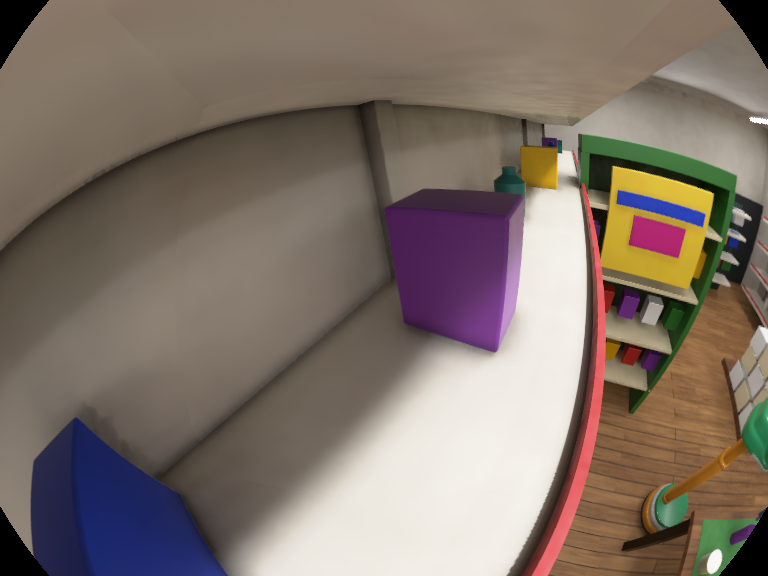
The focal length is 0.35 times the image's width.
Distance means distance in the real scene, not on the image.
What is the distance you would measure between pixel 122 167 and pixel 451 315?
49.3 cm

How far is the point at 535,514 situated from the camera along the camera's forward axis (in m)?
0.175

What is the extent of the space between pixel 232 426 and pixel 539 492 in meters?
0.435

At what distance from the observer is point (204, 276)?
297mm

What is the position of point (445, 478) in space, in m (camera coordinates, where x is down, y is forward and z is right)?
(0.215, 0.242, 0.070)

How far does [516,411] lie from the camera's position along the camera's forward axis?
29.3 cm

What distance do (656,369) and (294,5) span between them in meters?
2.548

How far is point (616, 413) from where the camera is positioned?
59.51 inches

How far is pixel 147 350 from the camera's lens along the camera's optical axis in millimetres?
240

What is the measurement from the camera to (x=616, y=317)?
147.3cm

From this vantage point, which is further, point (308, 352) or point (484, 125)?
point (484, 125)

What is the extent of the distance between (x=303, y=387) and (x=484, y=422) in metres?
0.277

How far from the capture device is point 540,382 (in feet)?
1.046

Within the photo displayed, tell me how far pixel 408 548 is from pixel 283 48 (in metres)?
0.429

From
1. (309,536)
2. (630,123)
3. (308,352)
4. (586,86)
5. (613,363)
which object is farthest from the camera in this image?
(630,123)

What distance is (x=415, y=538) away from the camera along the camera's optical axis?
0.613 ft

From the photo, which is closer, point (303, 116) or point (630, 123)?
point (303, 116)

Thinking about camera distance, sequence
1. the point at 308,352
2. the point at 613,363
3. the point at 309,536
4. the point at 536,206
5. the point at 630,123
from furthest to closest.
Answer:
the point at 630,123 > the point at 613,363 > the point at 536,206 > the point at 308,352 > the point at 309,536

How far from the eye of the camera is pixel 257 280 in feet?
1.198

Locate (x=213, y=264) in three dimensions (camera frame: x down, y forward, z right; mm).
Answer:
(-31, 304, -228)

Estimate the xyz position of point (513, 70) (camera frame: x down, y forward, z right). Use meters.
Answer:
(-0.264, 0.219, 0.157)

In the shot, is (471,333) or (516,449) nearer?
(516,449)

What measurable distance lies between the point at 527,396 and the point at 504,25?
399 mm
